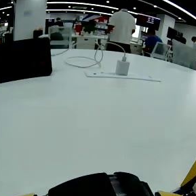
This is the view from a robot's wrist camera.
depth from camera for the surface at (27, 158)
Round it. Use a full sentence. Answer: Looking through the camera, the surface at (27, 158) is about 16 centimetres away.
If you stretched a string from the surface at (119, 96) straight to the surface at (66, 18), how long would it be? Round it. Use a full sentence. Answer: In the real scene, the surface at (119, 96) and the surface at (66, 18) are separated by 650 centimetres, point to point.
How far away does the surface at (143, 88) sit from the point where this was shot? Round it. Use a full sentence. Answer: Looking through the camera, the surface at (143, 88) is about 44 centimetres away.
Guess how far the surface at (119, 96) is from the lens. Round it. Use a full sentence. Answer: The estimated depth of the surface at (119, 96) from the camera is 37 centimetres.
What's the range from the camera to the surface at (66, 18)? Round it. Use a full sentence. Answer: The photo places the surface at (66, 18) at a depth of 561 centimetres.
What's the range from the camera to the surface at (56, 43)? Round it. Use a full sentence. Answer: The surface at (56, 43) lies at roughly 284 centimetres from the camera.
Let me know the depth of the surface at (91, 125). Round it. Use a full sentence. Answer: Looking through the camera, the surface at (91, 125) is about 25 centimetres away.
